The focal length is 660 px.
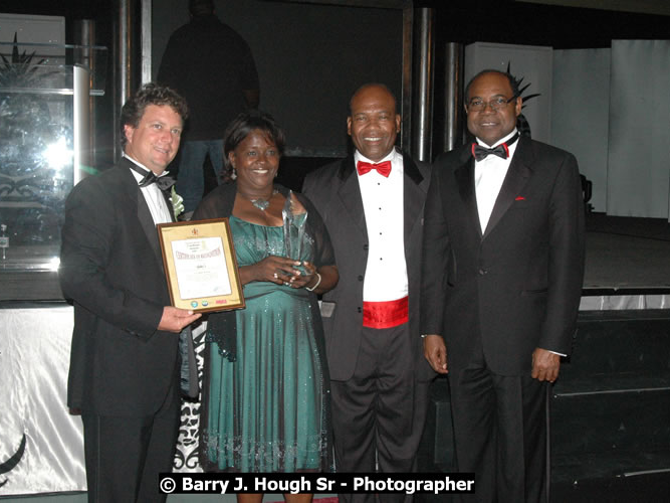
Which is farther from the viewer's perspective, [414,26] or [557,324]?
[414,26]

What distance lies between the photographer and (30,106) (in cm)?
491

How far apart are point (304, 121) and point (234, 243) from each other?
4.77 m

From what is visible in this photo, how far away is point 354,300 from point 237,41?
10.3 feet

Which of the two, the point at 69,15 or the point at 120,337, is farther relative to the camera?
the point at 69,15

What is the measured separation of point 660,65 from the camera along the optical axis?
10.9 meters

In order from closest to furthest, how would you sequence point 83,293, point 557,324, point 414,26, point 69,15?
point 83,293, point 557,324, point 414,26, point 69,15

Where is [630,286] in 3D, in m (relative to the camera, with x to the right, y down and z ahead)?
(1.88, 0.22, 4.26)

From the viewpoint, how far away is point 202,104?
5153 millimetres

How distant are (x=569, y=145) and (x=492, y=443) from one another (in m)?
10.6

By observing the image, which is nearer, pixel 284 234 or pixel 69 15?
pixel 284 234

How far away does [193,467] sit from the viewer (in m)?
3.67

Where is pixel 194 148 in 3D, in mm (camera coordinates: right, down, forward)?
(-1101, -806, 5196)

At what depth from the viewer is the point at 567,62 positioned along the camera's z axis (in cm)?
1204

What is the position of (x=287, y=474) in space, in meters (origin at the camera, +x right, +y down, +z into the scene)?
(-0.19, 0.88, 2.63)

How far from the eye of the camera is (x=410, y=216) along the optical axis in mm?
2813

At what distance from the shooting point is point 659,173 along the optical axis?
1091 centimetres

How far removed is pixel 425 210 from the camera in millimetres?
2772

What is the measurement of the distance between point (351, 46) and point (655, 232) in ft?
15.5

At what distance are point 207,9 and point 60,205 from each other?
6.11ft

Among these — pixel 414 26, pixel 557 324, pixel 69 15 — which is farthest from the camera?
pixel 69 15

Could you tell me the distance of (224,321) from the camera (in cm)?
256

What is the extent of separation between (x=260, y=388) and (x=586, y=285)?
256cm
